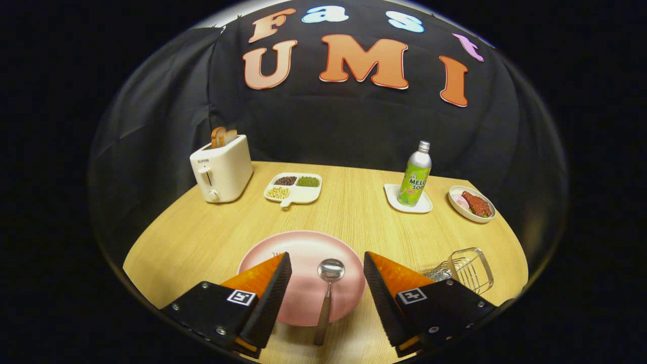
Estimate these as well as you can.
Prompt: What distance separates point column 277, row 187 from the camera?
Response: 45.6 centimeters

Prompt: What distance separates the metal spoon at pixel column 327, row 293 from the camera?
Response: 18.9 centimeters

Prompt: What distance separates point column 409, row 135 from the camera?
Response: 59.2 centimeters

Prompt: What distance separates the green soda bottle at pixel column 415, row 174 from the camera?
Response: 35.0 centimeters

